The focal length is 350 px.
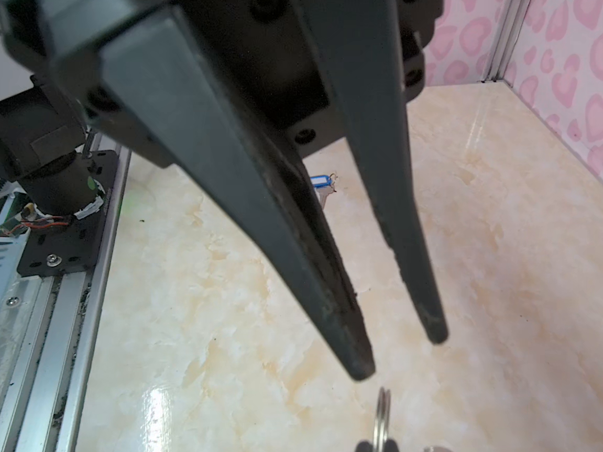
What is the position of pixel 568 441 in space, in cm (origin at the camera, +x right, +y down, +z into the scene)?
(24.4, 18.6, 26.6)

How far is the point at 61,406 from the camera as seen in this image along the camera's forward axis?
13.98 inches

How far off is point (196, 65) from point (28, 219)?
505 millimetres

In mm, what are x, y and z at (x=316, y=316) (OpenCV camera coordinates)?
(4, 18, 75)

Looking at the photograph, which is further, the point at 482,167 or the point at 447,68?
the point at 447,68

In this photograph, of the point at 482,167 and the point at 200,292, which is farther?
the point at 482,167

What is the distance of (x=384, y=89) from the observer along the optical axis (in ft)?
0.23

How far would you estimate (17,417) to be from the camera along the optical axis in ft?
1.14

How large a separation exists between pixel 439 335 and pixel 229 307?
34.3 centimetres

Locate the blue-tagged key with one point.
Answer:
(320, 180)

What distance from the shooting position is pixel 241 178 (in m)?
0.07

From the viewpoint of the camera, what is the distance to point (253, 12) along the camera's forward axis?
3.31 inches

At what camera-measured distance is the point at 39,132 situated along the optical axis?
40.7 centimetres

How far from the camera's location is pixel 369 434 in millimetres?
295

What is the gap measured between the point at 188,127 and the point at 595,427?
406mm

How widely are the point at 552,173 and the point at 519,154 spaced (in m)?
0.06

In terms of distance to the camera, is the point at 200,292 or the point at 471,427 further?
the point at 200,292

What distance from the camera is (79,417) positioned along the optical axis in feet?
1.12
